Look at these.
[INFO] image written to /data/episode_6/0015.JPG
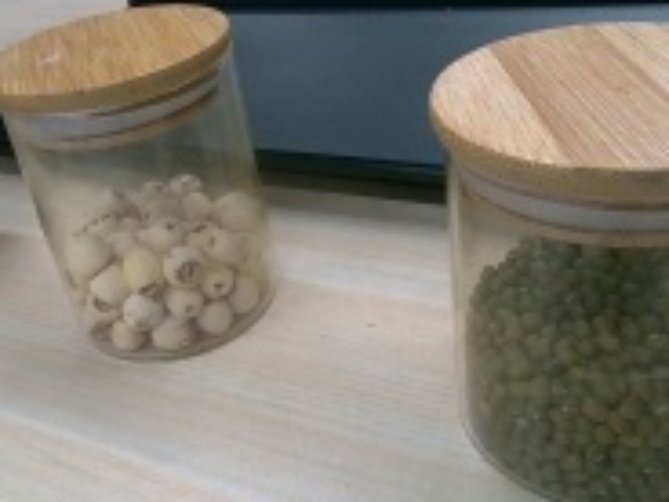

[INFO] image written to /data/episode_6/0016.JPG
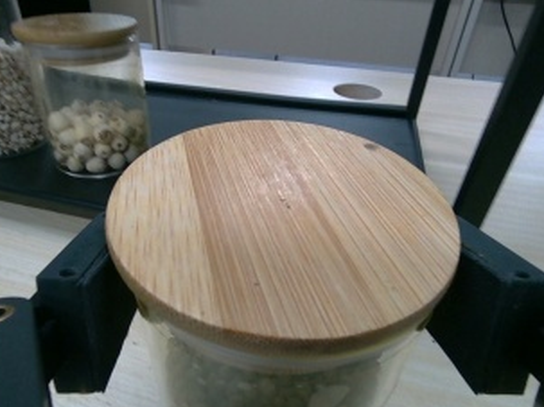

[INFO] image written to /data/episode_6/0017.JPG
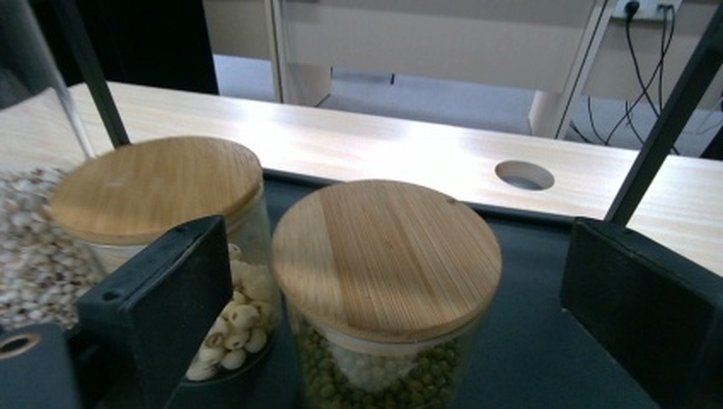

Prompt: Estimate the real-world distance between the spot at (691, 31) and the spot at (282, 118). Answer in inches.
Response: I get 74.0 inches.

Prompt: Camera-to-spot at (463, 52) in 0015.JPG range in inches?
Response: 15.9 inches or so.

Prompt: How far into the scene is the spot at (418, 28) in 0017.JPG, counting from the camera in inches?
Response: Looks like 68.7 inches.

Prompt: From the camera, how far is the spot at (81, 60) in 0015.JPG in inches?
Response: About 7.9 inches from the camera.

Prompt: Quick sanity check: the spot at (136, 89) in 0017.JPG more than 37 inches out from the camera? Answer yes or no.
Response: no

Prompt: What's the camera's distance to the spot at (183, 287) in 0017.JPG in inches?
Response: Looks like 2.8 inches.

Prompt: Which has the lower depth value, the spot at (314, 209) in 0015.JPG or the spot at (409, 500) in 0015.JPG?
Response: The spot at (409, 500) in 0015.JPG, I think.

